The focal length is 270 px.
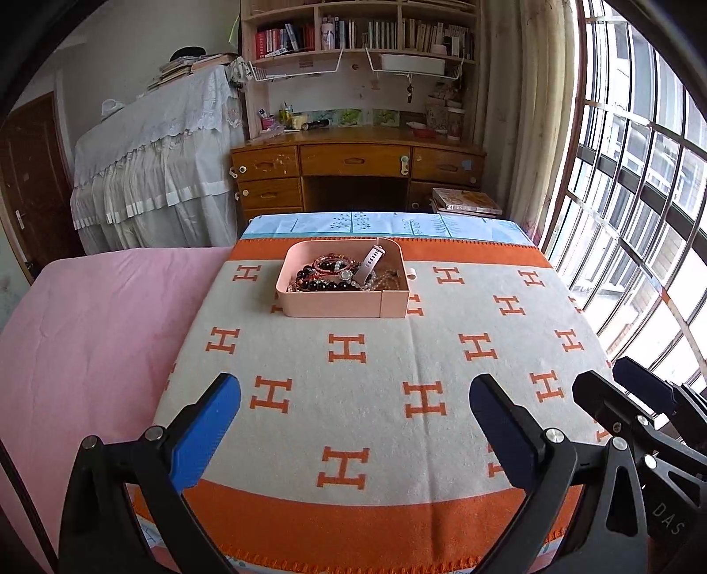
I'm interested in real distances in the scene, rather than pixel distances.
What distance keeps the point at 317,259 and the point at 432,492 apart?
0.378 meters

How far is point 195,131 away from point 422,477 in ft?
4.885

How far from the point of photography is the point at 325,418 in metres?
0.267

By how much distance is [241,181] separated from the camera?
1.160m

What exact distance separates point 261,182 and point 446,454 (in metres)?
1.289

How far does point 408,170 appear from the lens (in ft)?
3.529

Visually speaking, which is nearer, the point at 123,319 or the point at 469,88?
the point at 123,319

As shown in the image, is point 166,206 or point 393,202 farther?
point 393,202

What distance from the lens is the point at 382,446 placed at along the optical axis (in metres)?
0.243

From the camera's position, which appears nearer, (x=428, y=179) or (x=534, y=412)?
(x=534, y=412)

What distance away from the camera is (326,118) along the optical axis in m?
1.365

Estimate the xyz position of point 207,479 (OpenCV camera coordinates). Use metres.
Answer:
(-0.150, 0.187, 0.207)

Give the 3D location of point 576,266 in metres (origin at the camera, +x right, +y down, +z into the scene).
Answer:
(0.833, -0.124, 0.747)

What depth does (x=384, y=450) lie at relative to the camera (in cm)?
23.9

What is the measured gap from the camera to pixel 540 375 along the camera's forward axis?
11.14 inches

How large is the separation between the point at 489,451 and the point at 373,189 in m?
1.485

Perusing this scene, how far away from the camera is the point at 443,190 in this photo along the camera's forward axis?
3.208 ft
